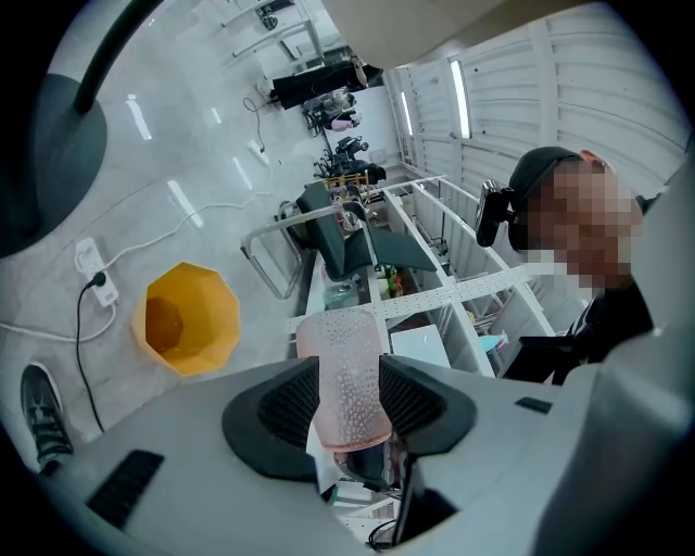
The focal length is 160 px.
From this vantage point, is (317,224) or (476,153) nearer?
(317,224)

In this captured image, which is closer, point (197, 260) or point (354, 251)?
point (197, 260)

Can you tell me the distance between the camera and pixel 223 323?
331 mm

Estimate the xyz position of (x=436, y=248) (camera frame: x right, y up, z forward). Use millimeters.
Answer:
(647, 213, 1133)

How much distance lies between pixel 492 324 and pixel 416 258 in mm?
878

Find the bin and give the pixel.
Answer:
[187,318]

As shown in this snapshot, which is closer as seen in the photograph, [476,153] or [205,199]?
[205,199]

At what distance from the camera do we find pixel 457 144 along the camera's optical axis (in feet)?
8.028

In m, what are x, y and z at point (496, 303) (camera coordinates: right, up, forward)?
(1.083, -0.199, 0.957)

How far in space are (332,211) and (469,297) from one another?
2.735 ft

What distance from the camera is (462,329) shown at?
27.41 inches

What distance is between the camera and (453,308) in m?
0.776

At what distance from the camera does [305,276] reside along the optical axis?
1414mm

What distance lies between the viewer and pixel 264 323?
80.2 centimetres

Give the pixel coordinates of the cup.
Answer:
(348, 375)

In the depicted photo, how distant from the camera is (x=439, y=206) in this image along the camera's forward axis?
1.511 meters

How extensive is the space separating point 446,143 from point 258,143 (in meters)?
4.135

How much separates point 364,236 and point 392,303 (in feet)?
1.577

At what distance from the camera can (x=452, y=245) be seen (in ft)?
5.001
